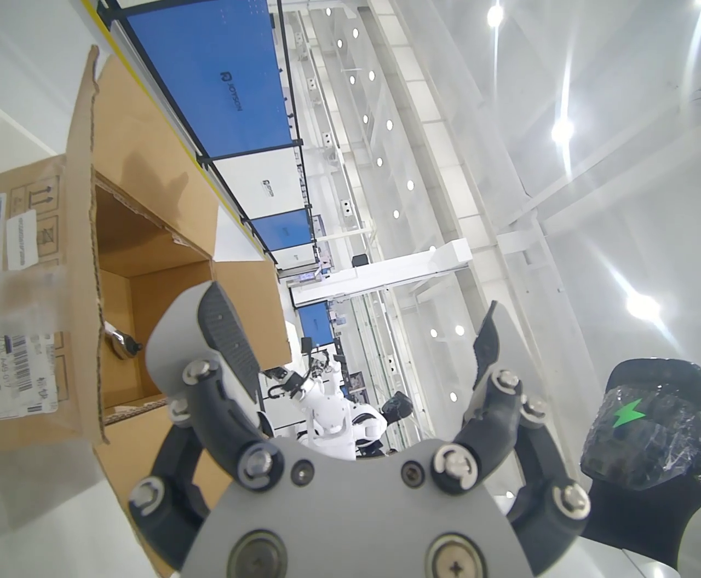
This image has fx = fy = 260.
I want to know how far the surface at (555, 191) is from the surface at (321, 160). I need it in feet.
17.7
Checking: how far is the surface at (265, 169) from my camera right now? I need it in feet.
10.0
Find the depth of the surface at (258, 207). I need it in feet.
12.1
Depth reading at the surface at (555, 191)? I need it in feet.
12.8
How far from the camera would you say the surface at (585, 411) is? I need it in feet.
13.9
